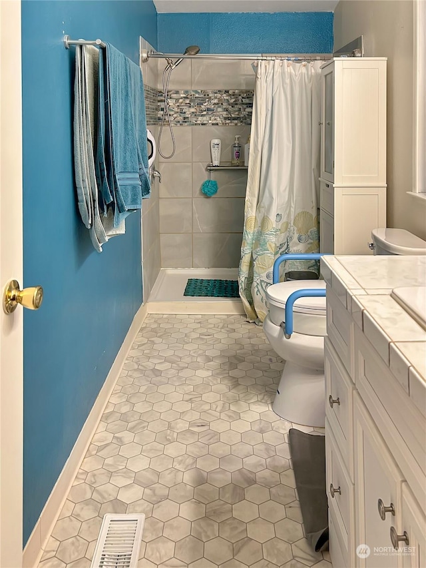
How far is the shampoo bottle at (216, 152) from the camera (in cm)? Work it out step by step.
Opposite edges: (215, 138), (215, 166)
Actual size: about 22.8 cm
Size in pixels = 166 - 138 = 28 px
Focal length: about 560 px
Depth = focal length * actual size / size in pixels = 560 * 22.8 / 28 = 456.0 cm
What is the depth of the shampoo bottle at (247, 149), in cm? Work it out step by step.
Opposite edges: (248, 136), (246, 166)
Actual size: about 23.3 cm
Size in pixels = sqrt((248 - 246)^2 + (166 - 136)^2) = 30 px
Depth = focal length * actual size / size in pixels = 560 * 23.3 / 30 = 434.9 cm
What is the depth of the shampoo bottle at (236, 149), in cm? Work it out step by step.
Opposite edges: (237, 135), (235, 166)
Actual size: about 25.1 cm
Size in pixels = sqrt((237 - 235)^2 + (166 - 135)^2) = 31 px
Depth = focal length * actual size / size in pixels = 560 * 25.1 / 31 = 453.4 cm
